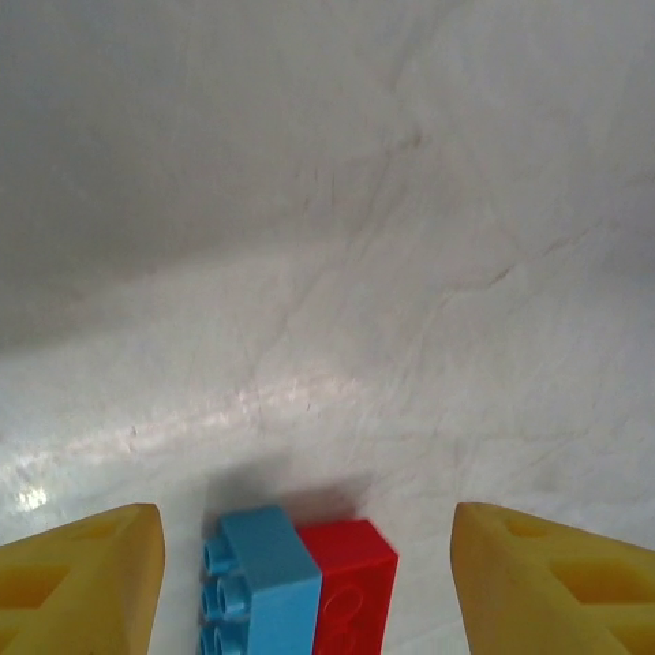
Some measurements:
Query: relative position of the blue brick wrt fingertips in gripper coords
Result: 1.1 cm left, 4.5 cm down, 2.1 cm forward
